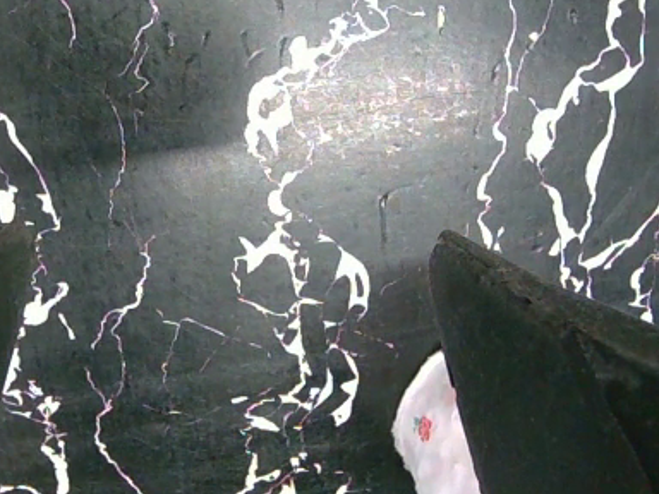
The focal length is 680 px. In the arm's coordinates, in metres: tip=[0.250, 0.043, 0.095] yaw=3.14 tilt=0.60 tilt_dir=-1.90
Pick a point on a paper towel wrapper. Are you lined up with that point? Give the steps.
Paper towel wrapper: at (428, 433)
Going straight down, the gripper lands at: (179, 143)
Error right in the image ~ 0.091 m
Error up in the image ~ -0.115 m
Image right, in the arm's axes = (cos(yaw), sin(yaw)) = (cos(3.14), sin(3.14)) = (-1.000, 0.002)
Image up, in the arm's axes = (-sin(yaw), cos(yaw)) = (-0.002, -1.000)
Move = error right * image right + error up * image up = 0.091 * (-1.000, 0.002) + (-0.115) * (-0.002, -1.000) = (-0.091, 0.115) m
Target = tip + move = (0.250, 0.043) + (-0.091, 0.115) = (0.159, 0.158) m
Distance to move = sqrt((-0.091)**2 + 0.115**2) = 0.147 m
Lined up (within 0.02 m)? 0.147 >= 0.02, so no
